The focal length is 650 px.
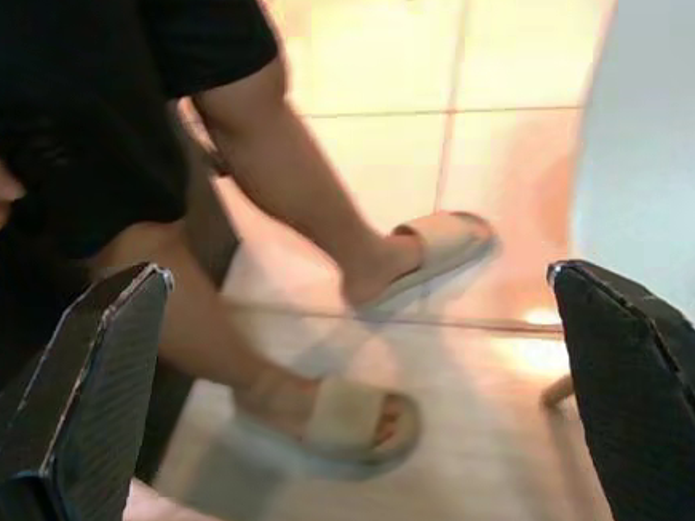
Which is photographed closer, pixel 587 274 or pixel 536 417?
pixel 587 274

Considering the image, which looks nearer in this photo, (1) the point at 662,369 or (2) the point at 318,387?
(1) the point at 662,369

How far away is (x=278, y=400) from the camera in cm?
82.6

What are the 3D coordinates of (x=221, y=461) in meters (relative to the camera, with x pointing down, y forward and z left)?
(0.265, 0.872, 0.168)

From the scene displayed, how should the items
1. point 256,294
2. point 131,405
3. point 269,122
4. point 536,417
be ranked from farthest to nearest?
point 256,294, point 536,417, point 269,122, point 131,405

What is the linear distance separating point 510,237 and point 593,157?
0.496m

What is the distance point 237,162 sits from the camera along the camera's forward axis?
0.686 metres

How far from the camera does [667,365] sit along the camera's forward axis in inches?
3.15

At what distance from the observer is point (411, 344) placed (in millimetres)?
905

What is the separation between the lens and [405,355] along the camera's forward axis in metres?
0.896

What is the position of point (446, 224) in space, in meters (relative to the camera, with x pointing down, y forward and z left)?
(-0.052, 0.942, -0.141)

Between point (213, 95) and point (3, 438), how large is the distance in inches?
21.79

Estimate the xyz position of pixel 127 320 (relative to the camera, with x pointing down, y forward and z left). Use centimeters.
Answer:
(0.8, 8.9, 3.1)

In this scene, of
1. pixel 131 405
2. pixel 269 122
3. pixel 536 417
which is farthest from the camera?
pixel 536 417

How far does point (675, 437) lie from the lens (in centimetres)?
7.8

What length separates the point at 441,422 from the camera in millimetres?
838

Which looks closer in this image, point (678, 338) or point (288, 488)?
point (678, 338)

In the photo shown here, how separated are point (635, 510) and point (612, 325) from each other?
2.4cm

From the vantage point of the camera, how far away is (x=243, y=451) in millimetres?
871

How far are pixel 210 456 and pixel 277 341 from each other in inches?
7.14

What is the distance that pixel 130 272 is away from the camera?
0.101 m

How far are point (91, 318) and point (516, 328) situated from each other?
83.8 cm

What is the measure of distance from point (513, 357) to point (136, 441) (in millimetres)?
807
